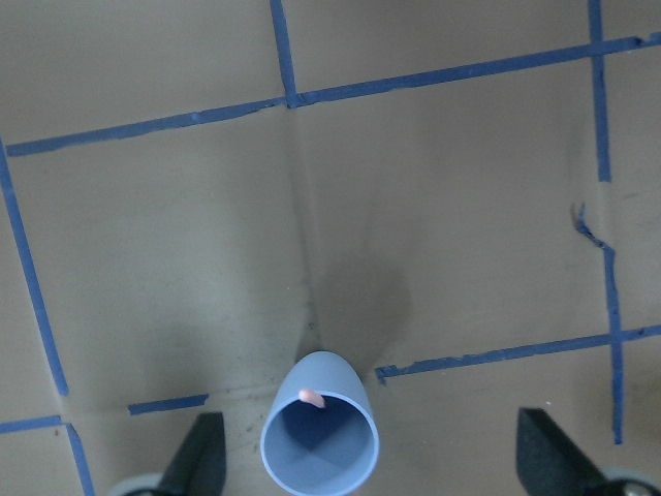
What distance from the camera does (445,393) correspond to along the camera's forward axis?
42.9 centimetres

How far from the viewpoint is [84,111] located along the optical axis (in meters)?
0.391

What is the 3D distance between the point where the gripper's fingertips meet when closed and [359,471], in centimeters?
18.5

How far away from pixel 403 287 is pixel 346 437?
0.429ft

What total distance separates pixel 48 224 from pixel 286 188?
0.681ft

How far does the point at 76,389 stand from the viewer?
17.04 inches

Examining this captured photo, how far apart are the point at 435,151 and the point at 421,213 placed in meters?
0.052

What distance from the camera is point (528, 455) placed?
13.7 cm

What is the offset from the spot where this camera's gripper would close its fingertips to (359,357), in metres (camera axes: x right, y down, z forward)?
(0.010, 0.040, 0.265)

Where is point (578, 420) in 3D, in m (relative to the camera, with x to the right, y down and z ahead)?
(0.220, 0.159, 0.433)

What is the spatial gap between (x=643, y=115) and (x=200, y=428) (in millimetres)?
416

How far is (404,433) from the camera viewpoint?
437 mm

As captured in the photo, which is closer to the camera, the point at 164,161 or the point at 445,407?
the point at 164,161

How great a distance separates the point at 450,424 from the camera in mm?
435

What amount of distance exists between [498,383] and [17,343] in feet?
1.422

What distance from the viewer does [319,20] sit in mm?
378

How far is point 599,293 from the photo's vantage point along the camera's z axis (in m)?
0.413

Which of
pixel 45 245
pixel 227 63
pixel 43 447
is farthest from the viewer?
pixel 43 447

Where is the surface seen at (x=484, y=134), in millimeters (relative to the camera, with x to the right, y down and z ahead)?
(122, -90, 391)

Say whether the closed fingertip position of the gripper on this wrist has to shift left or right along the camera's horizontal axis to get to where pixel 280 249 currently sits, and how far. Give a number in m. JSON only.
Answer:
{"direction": "left", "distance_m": 0.059}

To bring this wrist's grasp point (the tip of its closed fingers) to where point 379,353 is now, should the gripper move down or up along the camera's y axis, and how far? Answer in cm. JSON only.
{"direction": "down", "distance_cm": 3.7}

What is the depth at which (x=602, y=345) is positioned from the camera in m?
0.420

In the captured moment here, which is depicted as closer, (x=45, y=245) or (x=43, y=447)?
(x=45, y=245)

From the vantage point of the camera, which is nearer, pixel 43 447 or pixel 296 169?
pixel 296 169

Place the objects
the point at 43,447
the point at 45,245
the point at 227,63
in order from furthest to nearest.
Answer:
1. the point at 43,447
2. the point at 45,245
3. the point at 227,63

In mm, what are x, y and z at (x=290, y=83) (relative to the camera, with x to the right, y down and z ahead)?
(-37, -131, 386)

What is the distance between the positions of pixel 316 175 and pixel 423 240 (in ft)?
0.349
